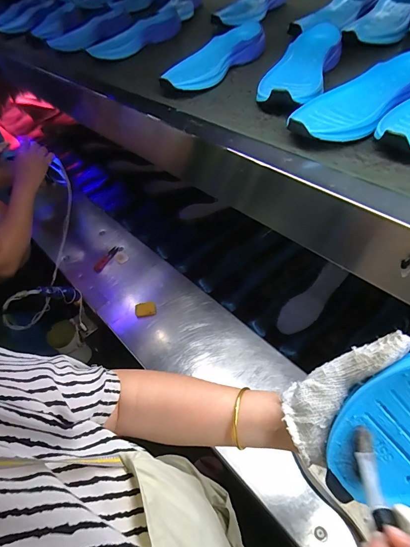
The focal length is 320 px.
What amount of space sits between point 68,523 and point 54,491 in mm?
19

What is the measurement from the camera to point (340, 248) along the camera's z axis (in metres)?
0.902

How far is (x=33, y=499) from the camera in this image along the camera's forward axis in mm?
162

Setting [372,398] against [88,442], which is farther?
[372,398]

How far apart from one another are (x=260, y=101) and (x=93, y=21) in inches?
28.43

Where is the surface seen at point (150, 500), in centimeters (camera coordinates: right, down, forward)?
(-3.8, 15.8, 21.1)

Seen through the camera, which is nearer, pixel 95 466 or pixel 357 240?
pixel 95 466

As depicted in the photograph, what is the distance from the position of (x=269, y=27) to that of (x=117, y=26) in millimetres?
392

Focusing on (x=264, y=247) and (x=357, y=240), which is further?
(x=264, y=247)

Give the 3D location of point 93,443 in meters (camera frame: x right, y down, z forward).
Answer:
(-0.089, 0.136, 0.241)

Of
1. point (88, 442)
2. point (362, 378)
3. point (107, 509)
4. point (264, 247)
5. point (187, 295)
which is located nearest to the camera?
point (107, 509)

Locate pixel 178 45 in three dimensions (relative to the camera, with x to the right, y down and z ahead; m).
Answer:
(-0.076, -0.601, 0.892)

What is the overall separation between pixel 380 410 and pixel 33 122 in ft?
7.217

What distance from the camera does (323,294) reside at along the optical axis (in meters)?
0.806

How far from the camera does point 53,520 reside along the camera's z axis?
0.161 meters

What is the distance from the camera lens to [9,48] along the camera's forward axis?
3.722ft

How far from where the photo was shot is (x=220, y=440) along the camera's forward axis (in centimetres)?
31.8

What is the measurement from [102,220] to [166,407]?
0.919 m

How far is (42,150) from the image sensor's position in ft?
3.017

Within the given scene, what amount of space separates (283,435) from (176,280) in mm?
608

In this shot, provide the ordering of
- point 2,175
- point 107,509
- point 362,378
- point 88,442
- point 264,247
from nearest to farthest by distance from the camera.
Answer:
point 107,509 < point 88,442 < point 362,378 < point 264,247 < point 2,175

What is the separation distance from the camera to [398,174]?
0.390 metres

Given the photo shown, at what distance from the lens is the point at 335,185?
0.375 m
